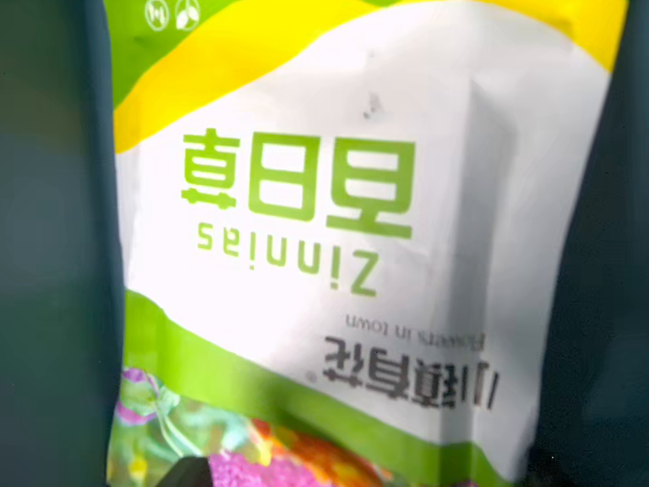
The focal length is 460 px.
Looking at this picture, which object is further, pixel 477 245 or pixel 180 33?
pixel 180 33

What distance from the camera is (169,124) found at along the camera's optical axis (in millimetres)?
110

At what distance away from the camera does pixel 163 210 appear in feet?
0.376

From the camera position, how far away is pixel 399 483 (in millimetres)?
96

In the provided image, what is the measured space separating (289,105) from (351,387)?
0.181 ft

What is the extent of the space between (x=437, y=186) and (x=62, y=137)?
0.318 feet

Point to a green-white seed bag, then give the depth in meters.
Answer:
(325, 139), 0.090 meters

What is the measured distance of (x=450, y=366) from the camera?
87 mm

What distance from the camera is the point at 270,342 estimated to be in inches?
4.08

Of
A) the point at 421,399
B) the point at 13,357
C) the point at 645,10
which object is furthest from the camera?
the point at 13,357

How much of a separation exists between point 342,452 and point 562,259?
5.9cm

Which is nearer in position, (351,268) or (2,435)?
(351,268)

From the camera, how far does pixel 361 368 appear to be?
0.094 m

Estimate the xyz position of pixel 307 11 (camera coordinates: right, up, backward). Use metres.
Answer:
(-0.003, 0.043, -0.089)

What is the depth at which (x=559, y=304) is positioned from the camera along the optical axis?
0.280ft

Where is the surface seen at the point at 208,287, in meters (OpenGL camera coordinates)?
(-0.027, -0.009, -0.110)

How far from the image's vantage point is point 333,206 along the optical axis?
9.1 cm

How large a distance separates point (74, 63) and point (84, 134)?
17mm
